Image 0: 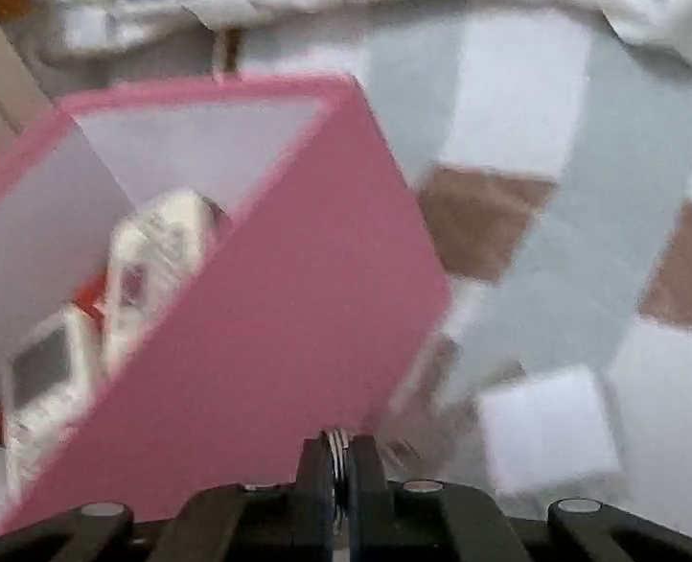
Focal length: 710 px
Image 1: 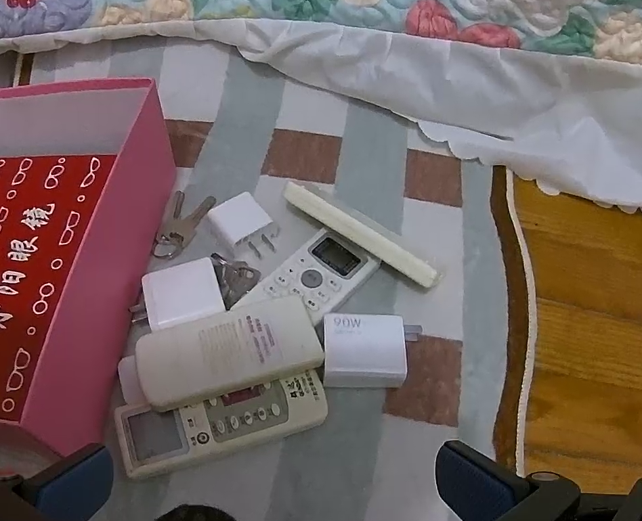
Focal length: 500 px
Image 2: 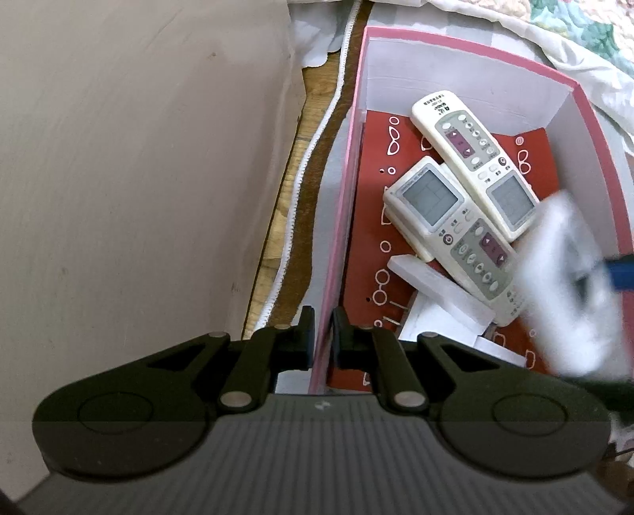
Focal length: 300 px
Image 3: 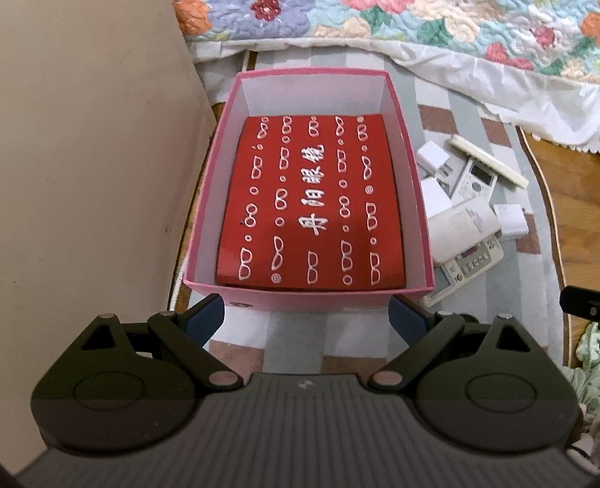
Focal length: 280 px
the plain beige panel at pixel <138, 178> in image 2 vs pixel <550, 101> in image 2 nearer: plain beige panel at pixel <138, 178> in image 2
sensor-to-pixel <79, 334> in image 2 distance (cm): 7.7
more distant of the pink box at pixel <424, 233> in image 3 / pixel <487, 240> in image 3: pixel <487, 240> in image 3
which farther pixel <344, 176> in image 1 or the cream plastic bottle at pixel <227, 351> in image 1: pixel <344, 176> in image 1
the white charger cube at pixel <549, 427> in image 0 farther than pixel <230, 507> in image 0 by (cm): 11.5
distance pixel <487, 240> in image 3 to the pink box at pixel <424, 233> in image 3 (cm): 16.3
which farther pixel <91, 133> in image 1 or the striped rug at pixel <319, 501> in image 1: pixel <91, 133> in image 1
